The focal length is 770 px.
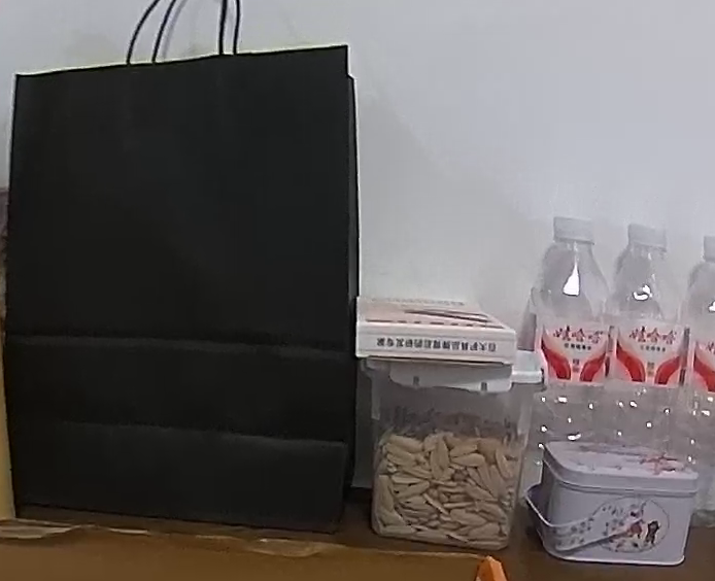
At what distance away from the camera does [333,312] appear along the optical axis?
501 millimetres

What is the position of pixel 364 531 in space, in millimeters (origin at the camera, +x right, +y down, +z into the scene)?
(7, 164, 511)

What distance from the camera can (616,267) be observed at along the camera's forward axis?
1.965 ft

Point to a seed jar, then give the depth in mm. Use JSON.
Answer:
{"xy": [445, 465], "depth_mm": 488}

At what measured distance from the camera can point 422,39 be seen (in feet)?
1.983

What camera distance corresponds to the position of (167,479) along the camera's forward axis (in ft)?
1.687

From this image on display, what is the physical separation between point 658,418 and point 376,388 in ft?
0.757

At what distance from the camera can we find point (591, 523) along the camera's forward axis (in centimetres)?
47.5

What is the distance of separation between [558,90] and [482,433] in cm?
29.3

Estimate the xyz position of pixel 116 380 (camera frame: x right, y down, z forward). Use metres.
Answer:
(-0.169, 0.061, 0.518)

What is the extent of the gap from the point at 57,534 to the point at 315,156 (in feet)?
0.957

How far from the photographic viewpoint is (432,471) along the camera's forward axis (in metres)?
0.489

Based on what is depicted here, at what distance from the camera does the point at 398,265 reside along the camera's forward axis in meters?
0.617

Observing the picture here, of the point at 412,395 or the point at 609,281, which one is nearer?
the point at 412,395

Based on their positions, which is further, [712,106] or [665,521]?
[712,106]

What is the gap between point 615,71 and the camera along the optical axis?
0.596 meters

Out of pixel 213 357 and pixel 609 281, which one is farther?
pixel 609 281

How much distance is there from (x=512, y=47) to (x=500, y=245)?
164mm
